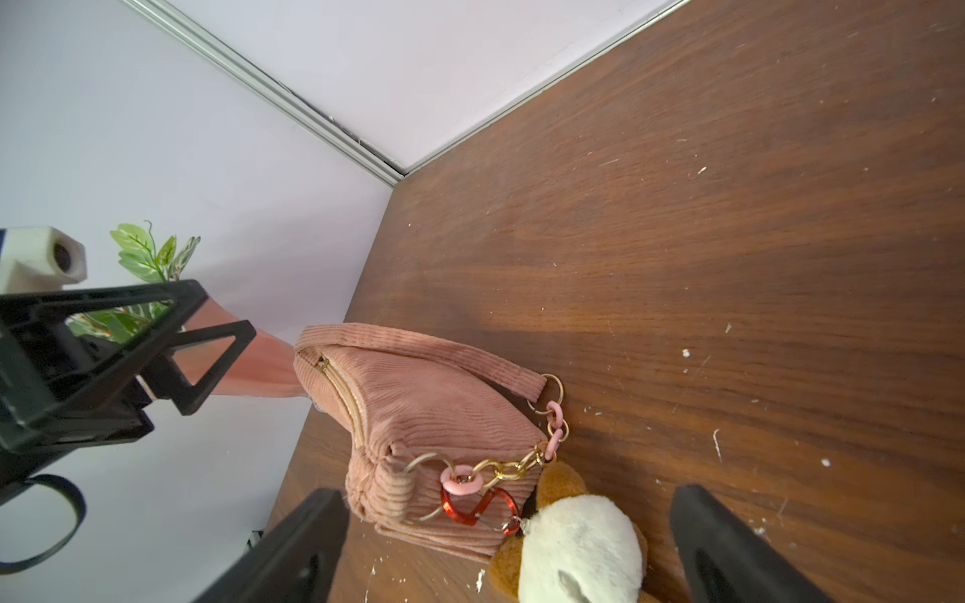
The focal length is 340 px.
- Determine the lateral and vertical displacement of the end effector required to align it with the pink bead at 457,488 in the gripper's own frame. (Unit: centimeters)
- You'd move 2.3 centimeters left and 8.6 centimeters down.
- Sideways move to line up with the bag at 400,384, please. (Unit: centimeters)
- Just about 6.8 centimeters left.
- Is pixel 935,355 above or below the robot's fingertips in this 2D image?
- In the 2D image, pixel 935,355 is above the robot's fingertips.
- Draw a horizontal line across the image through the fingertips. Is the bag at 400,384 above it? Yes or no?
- Yes.
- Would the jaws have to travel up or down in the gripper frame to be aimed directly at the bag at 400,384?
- You'd move down.
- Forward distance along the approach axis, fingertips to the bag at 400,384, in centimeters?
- Looks like 12.1 centimeters.
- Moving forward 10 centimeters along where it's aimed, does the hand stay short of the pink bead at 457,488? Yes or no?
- no
